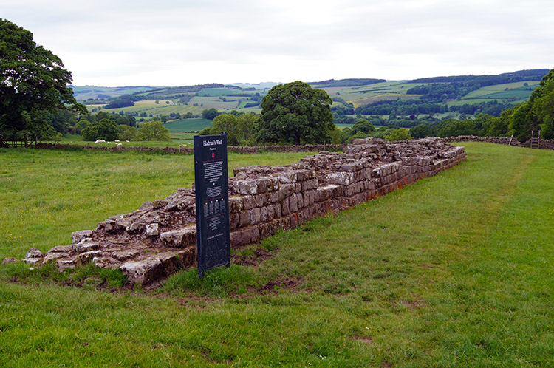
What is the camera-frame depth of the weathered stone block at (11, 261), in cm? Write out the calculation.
Opposite edges: (1, 264), (18, 260)
Physical span across the view ≈ 36.6 cm
Span in the image = √((18 - 1)² + (264 - 260)²) = 17 px
Focal length ≈ 380 px
Distance = focal length × physical span / span in the image = 380 × 36.6 / 17 = 818.1 cm
